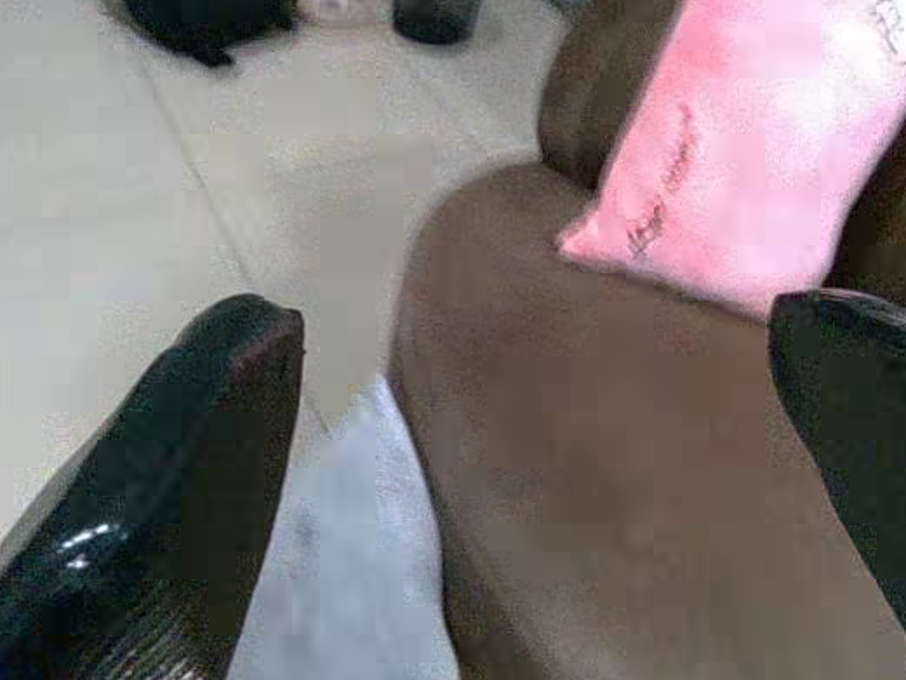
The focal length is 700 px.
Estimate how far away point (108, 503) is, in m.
0.06
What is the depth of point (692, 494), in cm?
54.1
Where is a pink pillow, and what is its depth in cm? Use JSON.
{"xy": [825, 11], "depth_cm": 59.3}
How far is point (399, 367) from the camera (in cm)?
64.0
